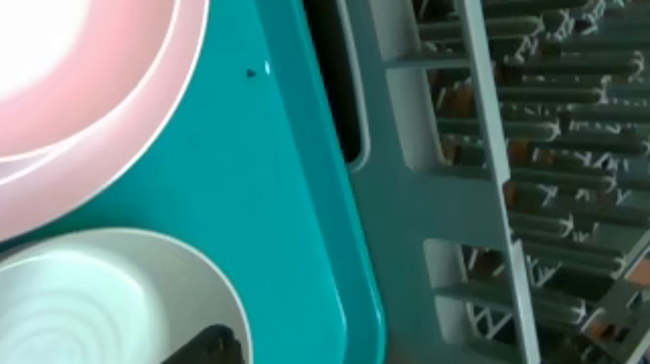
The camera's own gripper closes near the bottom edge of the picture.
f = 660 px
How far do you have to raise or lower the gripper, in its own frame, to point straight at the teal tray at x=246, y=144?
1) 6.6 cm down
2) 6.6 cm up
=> 1
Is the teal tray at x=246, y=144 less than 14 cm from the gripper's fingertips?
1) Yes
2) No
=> 2
